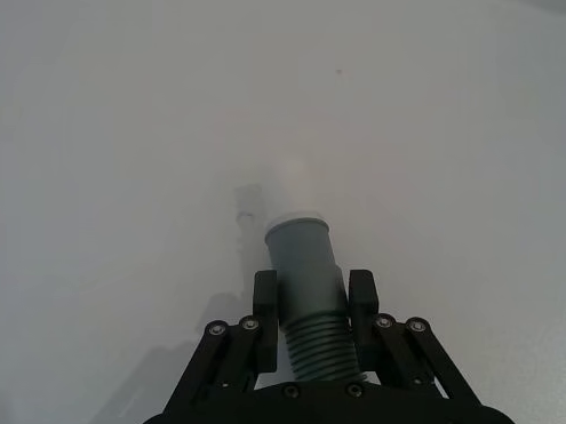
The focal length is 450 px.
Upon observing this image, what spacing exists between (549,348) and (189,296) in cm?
13.3

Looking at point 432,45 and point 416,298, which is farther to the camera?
point 432,45

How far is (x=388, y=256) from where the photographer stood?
0.553ft

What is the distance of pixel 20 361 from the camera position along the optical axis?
14.9cm

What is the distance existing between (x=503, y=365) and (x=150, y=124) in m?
0.166

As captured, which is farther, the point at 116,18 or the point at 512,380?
the point at 116,18

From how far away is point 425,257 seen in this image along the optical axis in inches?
6.74

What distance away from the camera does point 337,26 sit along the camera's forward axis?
0.229 m

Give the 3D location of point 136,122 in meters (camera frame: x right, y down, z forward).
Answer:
(-0.061, -0.037, 0.192)

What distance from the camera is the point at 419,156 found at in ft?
0.637

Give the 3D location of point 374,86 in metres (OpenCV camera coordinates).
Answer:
(0.042, -0.058, 0.210)

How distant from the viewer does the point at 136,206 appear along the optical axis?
0.176 m

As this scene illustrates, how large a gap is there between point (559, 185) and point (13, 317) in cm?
22.2

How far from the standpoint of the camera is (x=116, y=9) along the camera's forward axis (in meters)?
0.220

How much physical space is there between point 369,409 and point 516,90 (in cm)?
18.3

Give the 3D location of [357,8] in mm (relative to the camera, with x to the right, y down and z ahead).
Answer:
(39, -105, 236)

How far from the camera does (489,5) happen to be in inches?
9.75

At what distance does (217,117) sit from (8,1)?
0.372 ft

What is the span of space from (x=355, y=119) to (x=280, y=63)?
46 millimetres

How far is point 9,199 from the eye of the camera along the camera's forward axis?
0.569ft

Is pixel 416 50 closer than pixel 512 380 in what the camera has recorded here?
No
